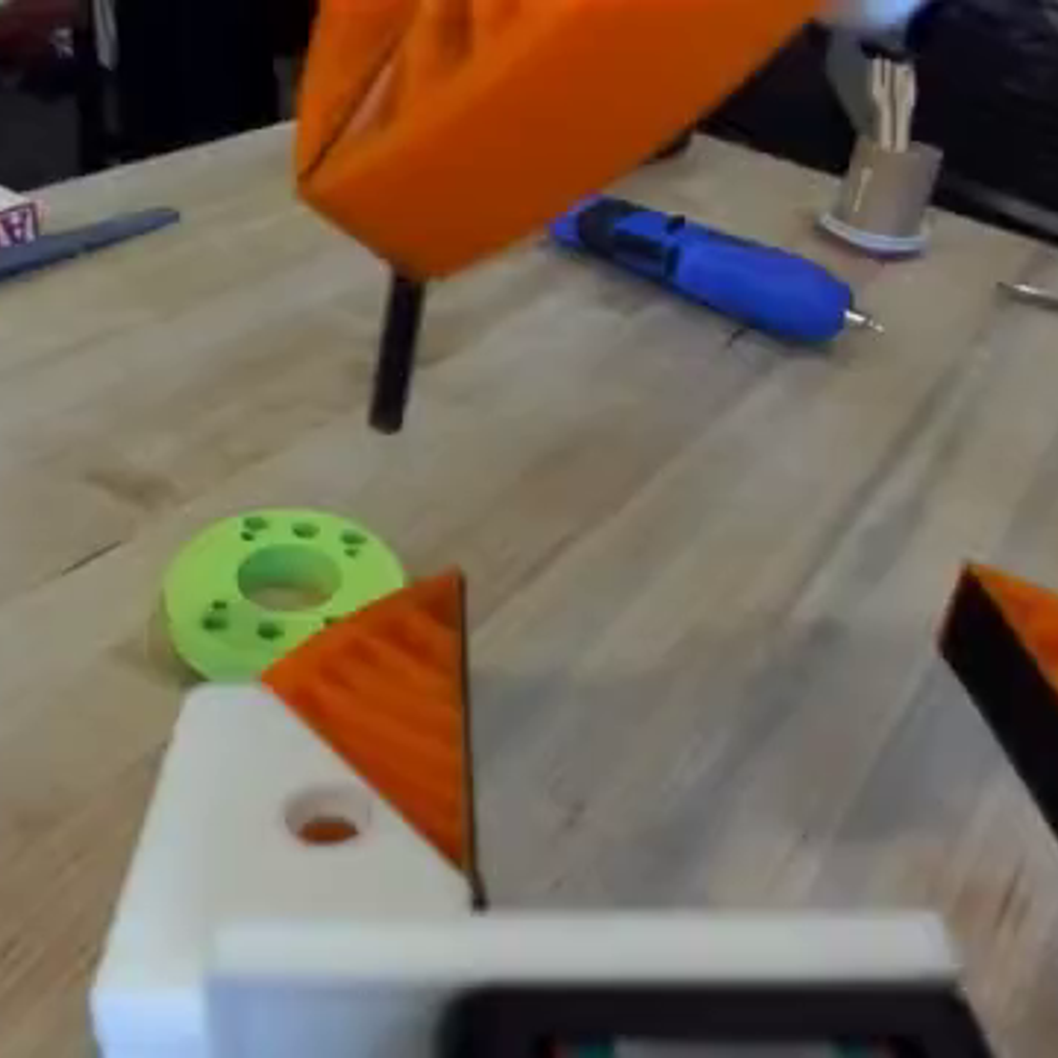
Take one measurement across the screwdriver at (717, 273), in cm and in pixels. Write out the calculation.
Real span ≈ 4.1 cm
Edge pixels: (708, 304), (730, 237)
Apparent span = sqrt((730 - 708)^2 + (304 - 237)^2) = 71 px
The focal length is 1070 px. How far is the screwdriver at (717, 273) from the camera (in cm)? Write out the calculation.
Distance from the camera = focal length * real span / apparent span = 1070 * 4.1 / 71 = 61.8 cm
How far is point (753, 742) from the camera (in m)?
0.383
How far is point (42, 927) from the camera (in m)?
0.298
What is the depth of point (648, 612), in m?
0.432
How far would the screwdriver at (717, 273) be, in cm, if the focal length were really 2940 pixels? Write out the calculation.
Distance from the camera = focal length * real span / apparent span = 2940 * 4.1 / 71 = 169.8 cm
